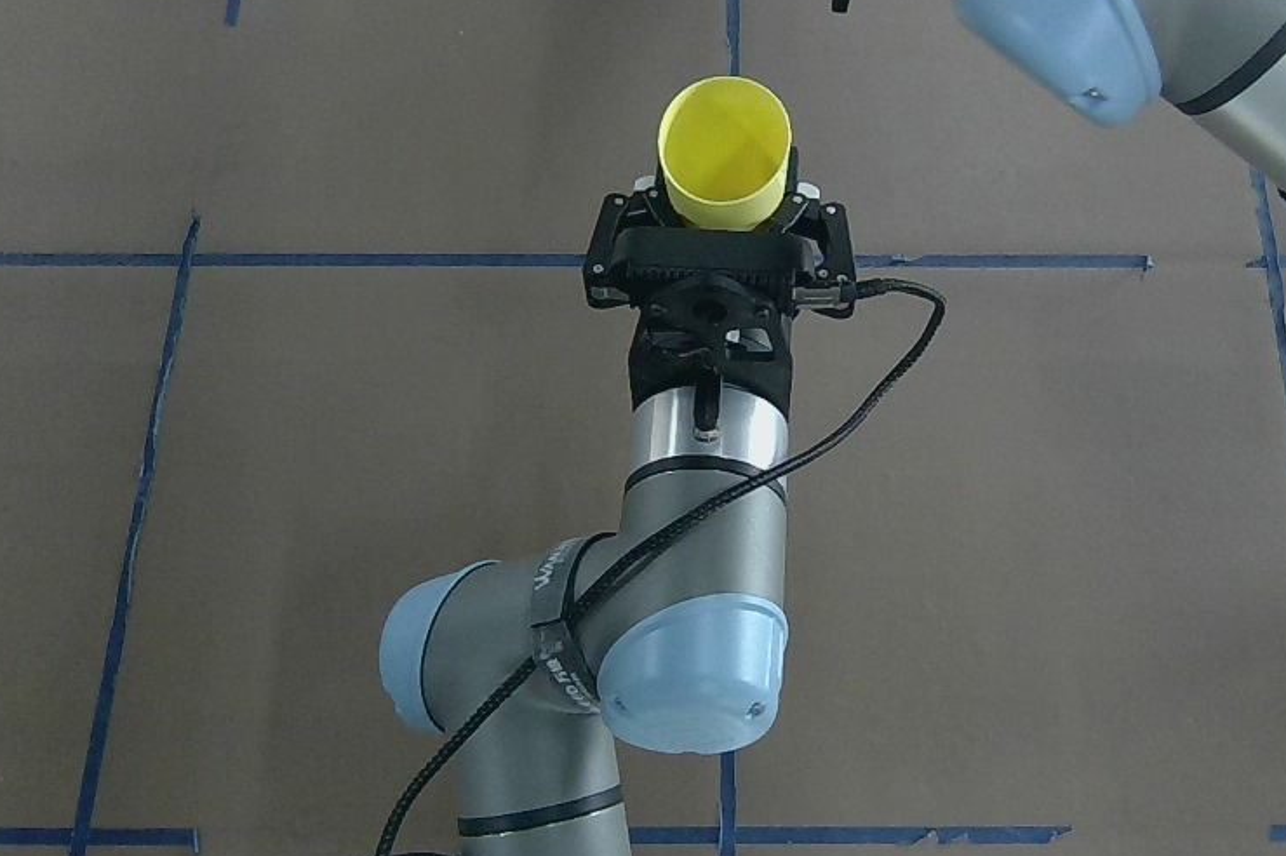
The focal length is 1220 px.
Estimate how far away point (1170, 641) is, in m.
0.800
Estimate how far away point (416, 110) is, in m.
0.941
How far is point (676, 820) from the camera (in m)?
0.760
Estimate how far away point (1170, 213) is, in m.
0.915
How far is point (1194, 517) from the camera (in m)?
0.831
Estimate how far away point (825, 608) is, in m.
0.807
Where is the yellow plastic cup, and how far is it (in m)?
(724, 143), 0.632 m
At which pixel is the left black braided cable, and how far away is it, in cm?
(402, 783), 76.4 cm
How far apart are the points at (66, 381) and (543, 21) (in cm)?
44.4
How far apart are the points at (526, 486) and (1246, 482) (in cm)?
49.7
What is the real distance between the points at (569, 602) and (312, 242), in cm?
50.0
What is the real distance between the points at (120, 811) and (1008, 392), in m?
0.641
